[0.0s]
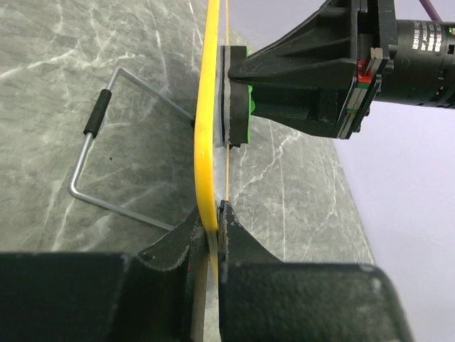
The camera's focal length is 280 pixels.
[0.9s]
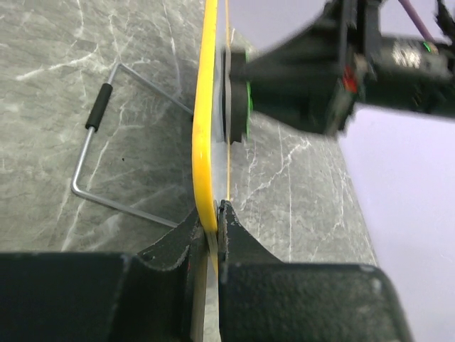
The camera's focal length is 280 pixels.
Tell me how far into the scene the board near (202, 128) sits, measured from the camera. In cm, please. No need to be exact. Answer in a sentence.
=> The range from the camera to the board near (202, 128) is 10cm.
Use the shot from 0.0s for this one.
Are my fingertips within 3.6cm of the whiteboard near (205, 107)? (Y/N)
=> N
